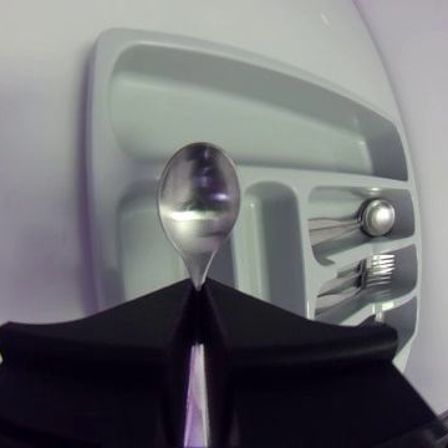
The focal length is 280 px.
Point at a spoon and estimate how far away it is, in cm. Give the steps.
Position in the image: (199, 198)
Edges: (174, 248), (222, 151)
Apparent span = sqrt((222 - 174)^2 + (248 - 151)^2) = 108 px
True span ≈ 3.6 cm
Depth = focal length * true span / apparent span = 280 * 3.6 / 108 = 9.3 cm
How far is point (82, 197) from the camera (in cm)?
14.8
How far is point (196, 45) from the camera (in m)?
0.154
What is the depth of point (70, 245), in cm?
14.1
